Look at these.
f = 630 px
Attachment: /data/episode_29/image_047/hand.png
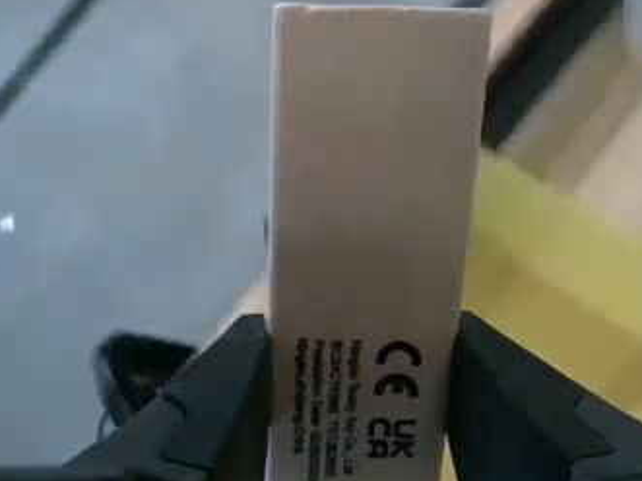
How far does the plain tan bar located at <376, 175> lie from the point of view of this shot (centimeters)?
8.6
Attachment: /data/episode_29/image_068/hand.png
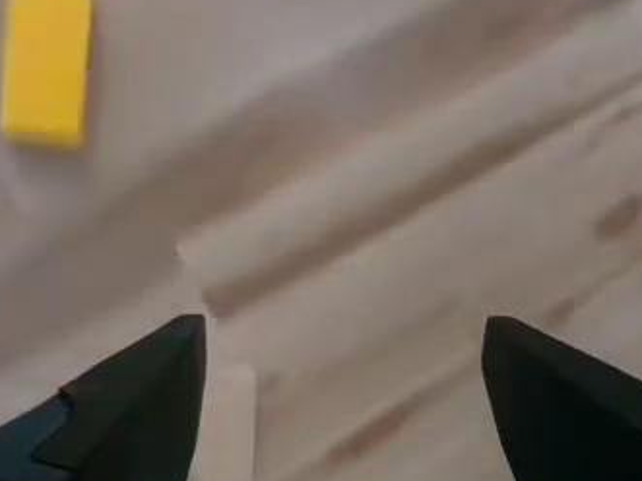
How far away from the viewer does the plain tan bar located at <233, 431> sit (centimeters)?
30.3
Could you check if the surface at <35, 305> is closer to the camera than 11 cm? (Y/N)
N.
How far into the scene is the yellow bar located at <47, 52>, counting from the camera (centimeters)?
23.2
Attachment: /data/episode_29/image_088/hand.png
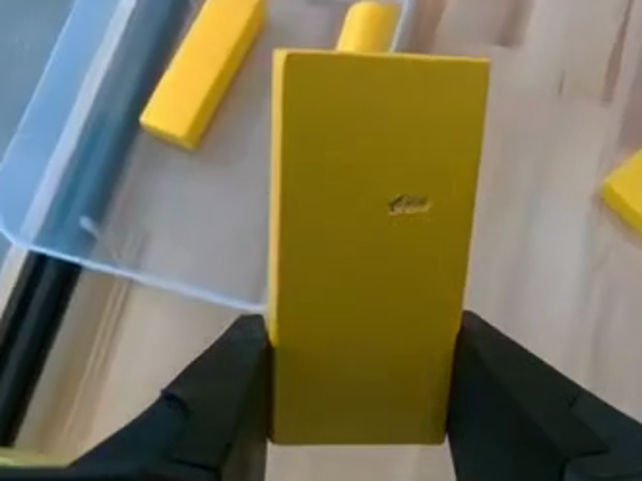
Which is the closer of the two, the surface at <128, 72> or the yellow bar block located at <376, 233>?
yellow bar block located at <376, 233>
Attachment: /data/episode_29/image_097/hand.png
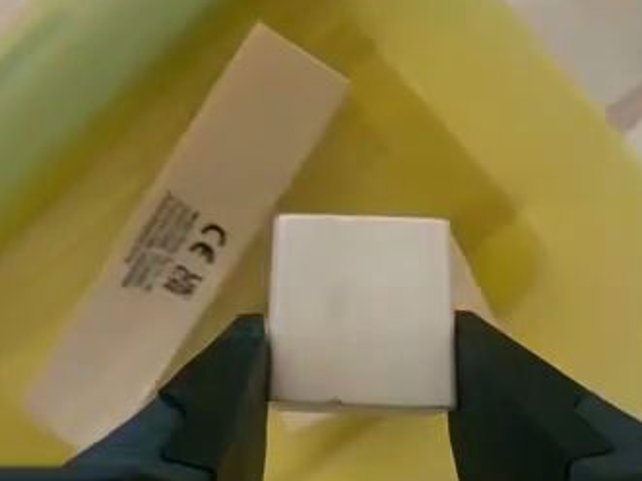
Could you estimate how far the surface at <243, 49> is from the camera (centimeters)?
15.6
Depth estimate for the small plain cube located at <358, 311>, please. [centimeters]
9.9
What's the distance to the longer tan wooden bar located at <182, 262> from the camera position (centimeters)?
16.1
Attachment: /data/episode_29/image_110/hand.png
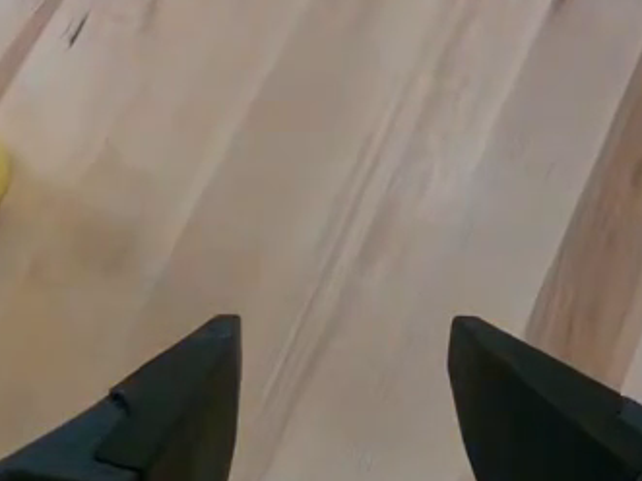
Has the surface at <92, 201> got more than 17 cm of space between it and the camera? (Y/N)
Y.
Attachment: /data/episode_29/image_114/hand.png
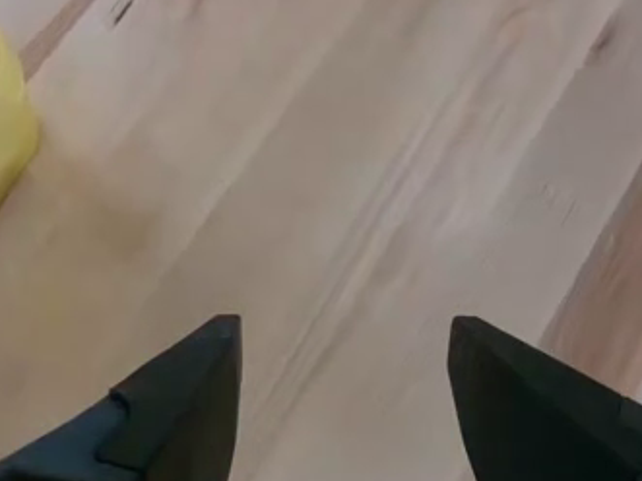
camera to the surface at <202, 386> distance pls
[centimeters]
7.7
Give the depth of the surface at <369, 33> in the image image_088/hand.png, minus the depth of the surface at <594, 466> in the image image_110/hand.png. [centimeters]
23.6
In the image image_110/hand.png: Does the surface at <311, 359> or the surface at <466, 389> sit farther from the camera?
surface at <311, 359>
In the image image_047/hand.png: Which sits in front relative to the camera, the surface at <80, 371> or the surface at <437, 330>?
surface at <437, 330>
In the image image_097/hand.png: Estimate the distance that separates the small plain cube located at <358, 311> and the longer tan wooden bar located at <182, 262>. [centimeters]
7.4
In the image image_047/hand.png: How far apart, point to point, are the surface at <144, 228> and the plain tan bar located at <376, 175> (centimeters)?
132.3
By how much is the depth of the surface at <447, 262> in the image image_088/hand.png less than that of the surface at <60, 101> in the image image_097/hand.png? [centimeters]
5.6
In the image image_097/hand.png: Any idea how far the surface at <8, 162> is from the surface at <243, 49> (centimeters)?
6.4
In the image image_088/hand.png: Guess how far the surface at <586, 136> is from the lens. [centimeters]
30.0
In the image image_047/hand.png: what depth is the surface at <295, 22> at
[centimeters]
8.1
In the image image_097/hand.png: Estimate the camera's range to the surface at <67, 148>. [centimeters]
16.6
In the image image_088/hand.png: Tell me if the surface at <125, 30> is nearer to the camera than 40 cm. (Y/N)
Y.
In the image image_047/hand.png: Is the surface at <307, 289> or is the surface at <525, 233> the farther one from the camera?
surface at <525, 233>
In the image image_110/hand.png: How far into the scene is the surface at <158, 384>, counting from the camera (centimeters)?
7.7
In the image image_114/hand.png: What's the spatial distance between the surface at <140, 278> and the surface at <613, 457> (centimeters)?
19.5
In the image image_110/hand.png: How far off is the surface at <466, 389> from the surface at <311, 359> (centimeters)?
14.1
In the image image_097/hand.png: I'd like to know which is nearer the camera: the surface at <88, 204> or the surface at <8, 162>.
surface at <8, 162>
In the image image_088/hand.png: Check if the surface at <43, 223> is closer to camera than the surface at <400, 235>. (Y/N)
N.
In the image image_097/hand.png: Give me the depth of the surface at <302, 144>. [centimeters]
15.9
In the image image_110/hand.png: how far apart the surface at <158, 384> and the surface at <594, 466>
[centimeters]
5.0
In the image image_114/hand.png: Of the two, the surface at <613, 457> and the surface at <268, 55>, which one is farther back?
surface at <268, 55>
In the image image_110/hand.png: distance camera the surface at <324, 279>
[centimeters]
24.1
